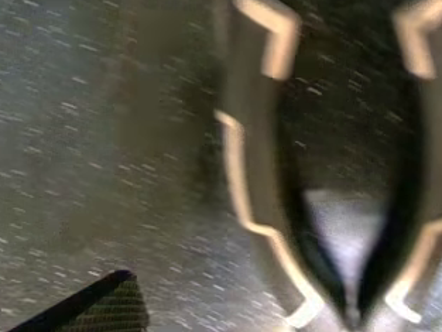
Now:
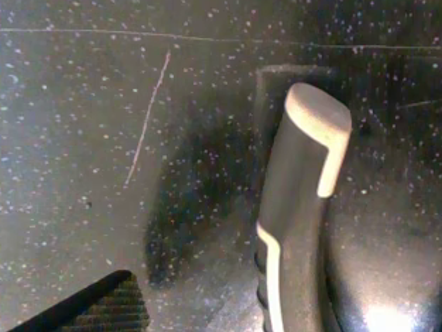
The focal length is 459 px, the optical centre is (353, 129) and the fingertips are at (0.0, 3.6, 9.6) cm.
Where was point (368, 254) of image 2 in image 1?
[322, 150]
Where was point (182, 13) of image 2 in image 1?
out of view
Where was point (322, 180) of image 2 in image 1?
[266, 60]
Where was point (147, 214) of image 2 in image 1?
[127, 117]
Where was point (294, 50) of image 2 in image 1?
out of view
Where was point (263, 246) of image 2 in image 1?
[225, 128]
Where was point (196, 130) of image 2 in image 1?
[164, 37]
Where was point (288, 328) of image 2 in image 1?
[253, 203]
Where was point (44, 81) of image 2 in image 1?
out of view
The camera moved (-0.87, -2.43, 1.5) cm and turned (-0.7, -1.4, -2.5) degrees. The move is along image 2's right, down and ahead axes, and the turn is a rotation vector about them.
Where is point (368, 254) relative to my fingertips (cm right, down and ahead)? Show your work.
Match in image 1: (322, 150)
Lens distortion: small
With the camera's turn undone = (322, 150) rotated by (0.7, 1.4, 2.5) degrees = (332, 143)
Shift in y = 143 - 254 = -111 px
Pixels from centre = 143 - 129 = 14 px
Depth = (focal length · move down - pixels from centre · move ahead) / shift = (459 · (-2.43) - 14 · 1.5) / (-111) = (-1115.37 - 21) / (-111) = -1136.37 / (-111) = 10.2 cm
Right of the camera = (x - centre x) · depth / focal length = (368 - 353) · 10.2 / 459 = 0.3 cm
Down from the camera = (y - centre y) · depth / focal length = (254 - 129) · 10.2 / 459 = 2.8 cm
From the fingertips = (right, down, depth) - fingertips = (0.3, 2.8, 10.2) - (0.0, 3.6, 9.6) = (0.3, -0.8, 0.6) cm
Is that point where the fingertips would close? maybe
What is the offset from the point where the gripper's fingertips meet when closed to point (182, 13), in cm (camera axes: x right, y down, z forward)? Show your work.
Match in image 1: out of view, so can't triangulate
Depth by eye ≈ 8.4 cm
Right of the camera = (x - centre x) · depth / focal length = (182 - 353) · 8.4 / 459 = -3.1 cm
Down from the camera = (y - centre y) · depth / focal length = (13 - 129) · 8.4 / 459 = -2.1 cm
From the fingertips = (right, down, depth) - fingertips = (-3.1, -2.1, 8.4) - (0.0, 3.6, 9.6) = (-3.1, -5.7, -1.2) cm
Is that point where the fingertips would close? no
